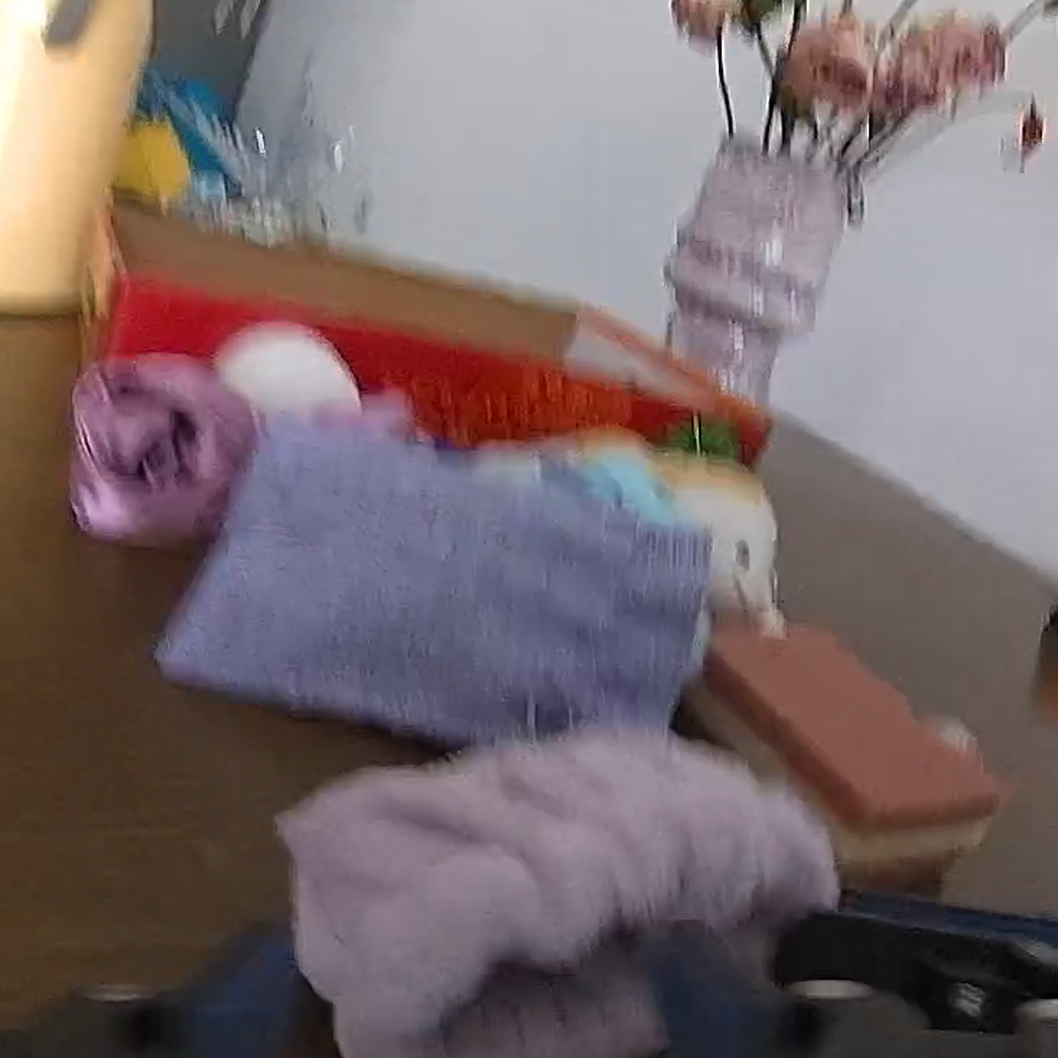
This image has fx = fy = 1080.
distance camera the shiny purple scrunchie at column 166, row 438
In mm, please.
~345mm
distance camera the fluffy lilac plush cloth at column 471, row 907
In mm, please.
~149mm
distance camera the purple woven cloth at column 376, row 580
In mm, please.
~287mm
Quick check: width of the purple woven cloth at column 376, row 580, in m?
~0.076m
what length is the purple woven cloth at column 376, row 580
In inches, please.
~5.4in
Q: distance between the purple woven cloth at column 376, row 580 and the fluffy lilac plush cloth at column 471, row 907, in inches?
~6.0in
